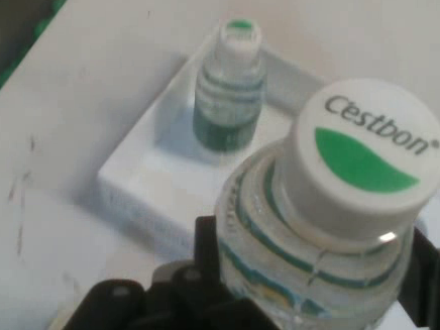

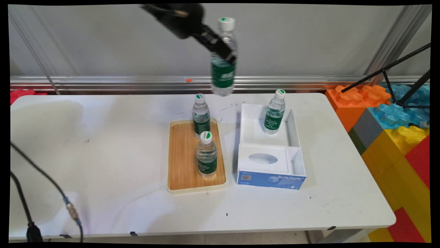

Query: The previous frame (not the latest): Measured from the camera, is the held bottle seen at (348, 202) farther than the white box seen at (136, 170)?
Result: No
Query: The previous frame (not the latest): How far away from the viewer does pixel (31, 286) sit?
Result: 55.2 cm
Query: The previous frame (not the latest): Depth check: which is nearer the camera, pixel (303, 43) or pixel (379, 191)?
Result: Pixel (379, 191)
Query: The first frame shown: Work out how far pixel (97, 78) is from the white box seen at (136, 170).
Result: 12.0 cm
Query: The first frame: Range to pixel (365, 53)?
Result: 68.9 cm
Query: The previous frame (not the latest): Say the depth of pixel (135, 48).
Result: 66.6 cm
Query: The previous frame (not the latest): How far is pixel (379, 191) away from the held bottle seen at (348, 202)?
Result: 0.6 cm
